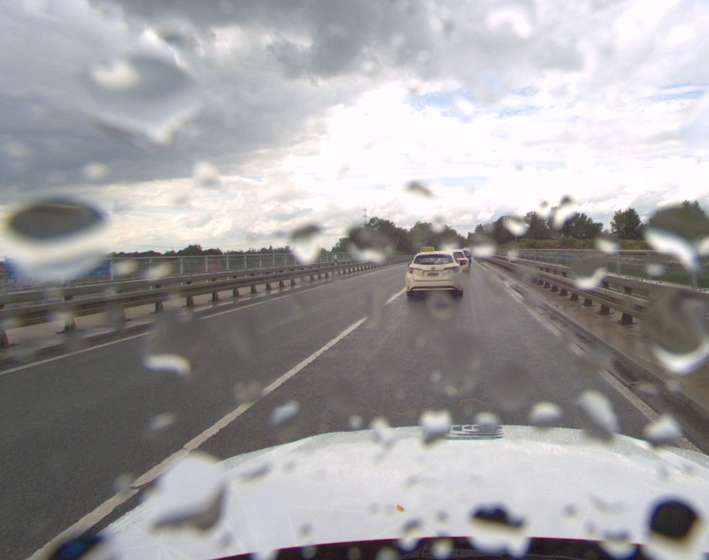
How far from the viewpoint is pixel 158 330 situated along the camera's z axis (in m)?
10.6

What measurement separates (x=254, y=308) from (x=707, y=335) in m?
11.1

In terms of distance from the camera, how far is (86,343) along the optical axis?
9396 mm

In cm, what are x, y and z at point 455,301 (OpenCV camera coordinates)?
(295, 62, 1374)

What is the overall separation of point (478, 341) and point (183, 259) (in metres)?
15.0

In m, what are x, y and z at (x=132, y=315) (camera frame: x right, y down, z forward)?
(-4.90, 0.74, 12.62)

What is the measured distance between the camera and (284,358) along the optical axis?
731 cm

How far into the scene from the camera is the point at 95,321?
11.8 meters

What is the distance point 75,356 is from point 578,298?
10.4 metres

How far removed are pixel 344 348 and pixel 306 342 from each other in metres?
0.99

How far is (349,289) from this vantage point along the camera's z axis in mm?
19328

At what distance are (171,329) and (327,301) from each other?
5.17m

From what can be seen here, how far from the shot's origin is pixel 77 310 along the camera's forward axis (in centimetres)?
1019

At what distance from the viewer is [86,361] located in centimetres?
791

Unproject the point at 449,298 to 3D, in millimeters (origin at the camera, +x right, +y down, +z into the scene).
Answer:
(2882, 546, 14204)

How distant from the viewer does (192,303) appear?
14.3m

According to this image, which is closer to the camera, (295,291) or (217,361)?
(217,361)

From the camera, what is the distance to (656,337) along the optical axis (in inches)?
255

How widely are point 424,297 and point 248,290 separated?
24.4 feet

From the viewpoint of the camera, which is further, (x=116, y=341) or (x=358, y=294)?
(x=358, y=294)

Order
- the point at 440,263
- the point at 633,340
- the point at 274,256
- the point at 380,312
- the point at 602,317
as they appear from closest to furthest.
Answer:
1. the point at 633,340
2. the point at 602,317
3. the point at 380,312
4. the point at 440,263
5. the point at 274,256

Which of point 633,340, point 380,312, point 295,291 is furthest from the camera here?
point 295,291
